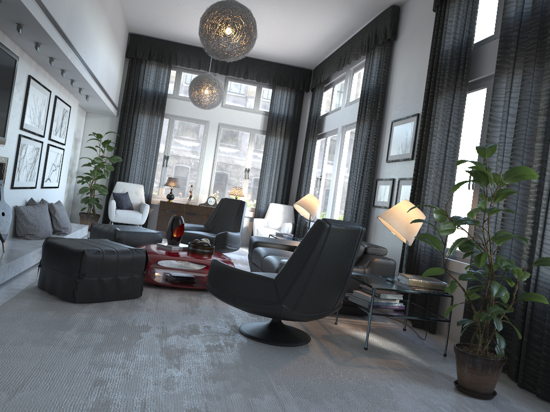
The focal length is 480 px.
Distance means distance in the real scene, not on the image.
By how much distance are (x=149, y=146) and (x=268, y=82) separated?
2328 mm

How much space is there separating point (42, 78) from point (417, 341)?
4360mm

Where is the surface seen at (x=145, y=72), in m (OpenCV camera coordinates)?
(-2.16, -1.91, 7.95)

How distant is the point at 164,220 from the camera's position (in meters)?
7.68

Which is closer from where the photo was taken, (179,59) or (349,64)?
(349,64)

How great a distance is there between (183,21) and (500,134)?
17.0ft

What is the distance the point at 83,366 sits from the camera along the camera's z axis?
2.18 metres

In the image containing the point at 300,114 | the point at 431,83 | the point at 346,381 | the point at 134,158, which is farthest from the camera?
the point at 300,114

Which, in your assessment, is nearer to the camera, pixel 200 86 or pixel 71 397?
pixel 71 397

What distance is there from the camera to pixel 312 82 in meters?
8.33

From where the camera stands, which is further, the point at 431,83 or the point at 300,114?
the point at 300,114

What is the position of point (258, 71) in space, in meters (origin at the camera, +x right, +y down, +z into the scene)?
(-0.30, -2.02, 8.32)

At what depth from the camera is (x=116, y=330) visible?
109 inches

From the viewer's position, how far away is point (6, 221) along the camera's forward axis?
3.92 metres

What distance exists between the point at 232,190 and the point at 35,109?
12.3 ft

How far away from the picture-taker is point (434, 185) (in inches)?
156

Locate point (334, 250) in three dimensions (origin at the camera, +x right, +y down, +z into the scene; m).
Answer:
(0.35, 0.37, 2.74)

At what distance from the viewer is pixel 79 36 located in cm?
460

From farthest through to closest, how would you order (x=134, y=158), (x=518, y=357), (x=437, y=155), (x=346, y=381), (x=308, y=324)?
(x=134, y=158)
(x=437, y=155)
(x=308, y=324)
(x=518, y=357)
(x=346, y=381)

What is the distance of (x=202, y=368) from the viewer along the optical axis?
7.72 ft

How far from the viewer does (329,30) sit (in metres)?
6.57

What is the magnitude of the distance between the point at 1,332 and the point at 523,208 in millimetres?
3122

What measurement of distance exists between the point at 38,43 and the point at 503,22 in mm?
3623
